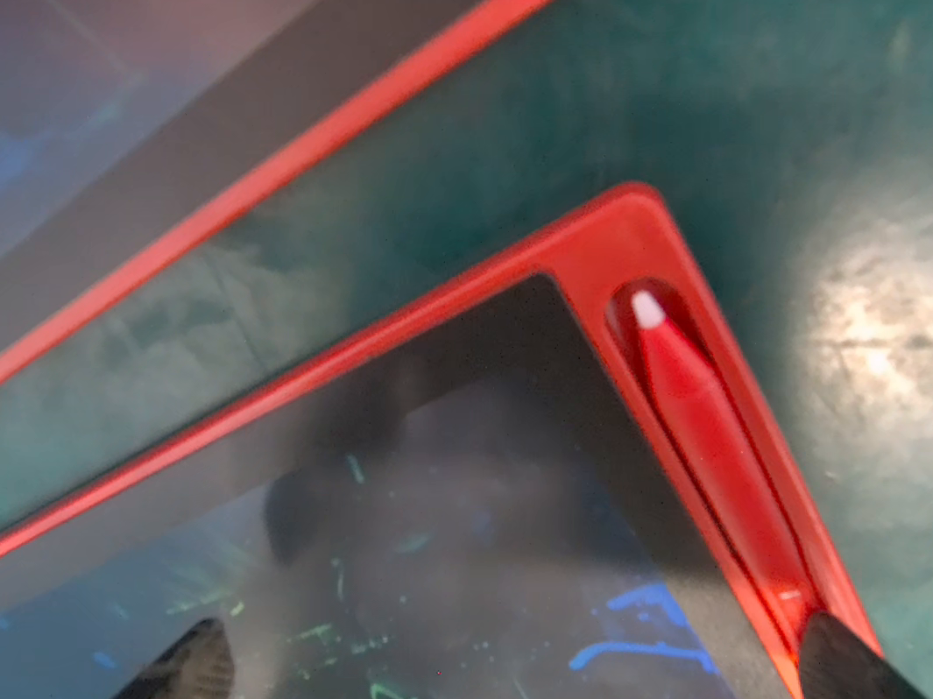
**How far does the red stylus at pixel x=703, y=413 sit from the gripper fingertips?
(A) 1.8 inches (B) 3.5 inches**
(A)

